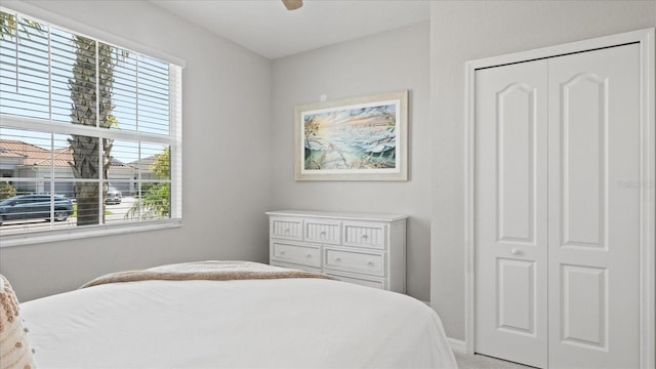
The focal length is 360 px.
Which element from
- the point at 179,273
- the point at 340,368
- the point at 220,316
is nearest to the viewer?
the point at 340,368

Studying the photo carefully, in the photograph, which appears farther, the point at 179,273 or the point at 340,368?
the point at 179,273

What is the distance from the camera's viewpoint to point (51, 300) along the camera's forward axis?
1.44 metres

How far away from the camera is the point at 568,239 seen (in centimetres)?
217

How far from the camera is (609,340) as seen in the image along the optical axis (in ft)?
6.76

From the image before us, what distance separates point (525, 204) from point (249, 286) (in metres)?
1.80

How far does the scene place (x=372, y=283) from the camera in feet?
10.6

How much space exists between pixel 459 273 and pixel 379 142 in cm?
159

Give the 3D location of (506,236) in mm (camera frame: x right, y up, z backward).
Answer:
(1188, -344, -2359)

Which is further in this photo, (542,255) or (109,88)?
(109,88)

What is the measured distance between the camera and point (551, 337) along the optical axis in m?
2.22

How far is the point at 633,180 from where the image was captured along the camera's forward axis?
78.9 inches

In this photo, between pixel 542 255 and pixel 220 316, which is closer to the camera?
pixel 220 316

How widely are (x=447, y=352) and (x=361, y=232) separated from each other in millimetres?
1901

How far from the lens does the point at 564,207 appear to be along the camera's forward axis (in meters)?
2.19

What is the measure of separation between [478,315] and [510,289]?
0.96ft

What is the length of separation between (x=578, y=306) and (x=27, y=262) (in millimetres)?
3474

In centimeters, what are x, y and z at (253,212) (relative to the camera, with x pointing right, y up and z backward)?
(-86, -33, -413)

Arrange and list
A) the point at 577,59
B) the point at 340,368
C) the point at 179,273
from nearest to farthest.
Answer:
the point at 340,368, the point at 179,273, the point at 577,59

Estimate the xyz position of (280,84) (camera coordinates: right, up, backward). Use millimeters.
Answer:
(-583, 1223, -4348)

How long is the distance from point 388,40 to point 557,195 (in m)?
2.21

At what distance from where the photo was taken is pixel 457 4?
252 centimetres

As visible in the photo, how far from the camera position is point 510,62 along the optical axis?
2.32 m
